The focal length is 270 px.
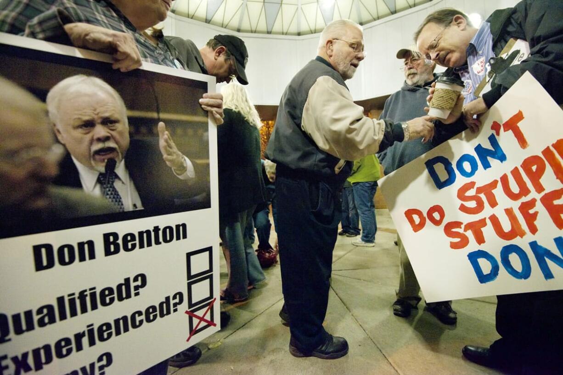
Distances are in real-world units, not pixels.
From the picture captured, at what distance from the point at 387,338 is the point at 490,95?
1.41 meters

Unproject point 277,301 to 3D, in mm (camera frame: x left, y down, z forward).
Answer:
(34, 899, 2156)

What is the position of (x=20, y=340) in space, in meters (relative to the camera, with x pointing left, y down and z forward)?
(0.57, 0.34, 0.60)

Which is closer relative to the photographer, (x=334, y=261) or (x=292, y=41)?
(x=334, y=261)

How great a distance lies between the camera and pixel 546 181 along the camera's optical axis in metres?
0.99

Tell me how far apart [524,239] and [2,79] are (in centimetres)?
163

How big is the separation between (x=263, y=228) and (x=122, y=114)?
2.29m

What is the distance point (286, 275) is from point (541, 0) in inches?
61.6

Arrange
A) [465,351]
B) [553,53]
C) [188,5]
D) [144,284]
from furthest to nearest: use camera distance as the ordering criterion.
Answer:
[188,5] > [465,351] > [553,53] > [144,284]

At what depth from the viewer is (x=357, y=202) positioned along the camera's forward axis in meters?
3.77

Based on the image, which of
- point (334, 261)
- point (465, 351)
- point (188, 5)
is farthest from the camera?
point (188, 5)

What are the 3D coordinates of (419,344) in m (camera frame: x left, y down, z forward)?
(-0.79, 0.90, 1.57)

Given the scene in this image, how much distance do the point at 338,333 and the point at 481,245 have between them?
100 centimetres

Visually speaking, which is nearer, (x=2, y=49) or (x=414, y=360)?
(x=2, y=49)

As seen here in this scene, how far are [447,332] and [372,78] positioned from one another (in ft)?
23.5

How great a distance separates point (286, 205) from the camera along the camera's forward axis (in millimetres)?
1449

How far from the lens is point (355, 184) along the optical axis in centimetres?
381

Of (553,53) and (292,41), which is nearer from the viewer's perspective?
(553,53)

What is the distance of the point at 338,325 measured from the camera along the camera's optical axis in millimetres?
1802

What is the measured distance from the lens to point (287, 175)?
145cm

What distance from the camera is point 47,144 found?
0.61 metres

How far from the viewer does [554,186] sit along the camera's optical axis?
0.98 metres

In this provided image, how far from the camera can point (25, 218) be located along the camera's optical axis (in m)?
0.59
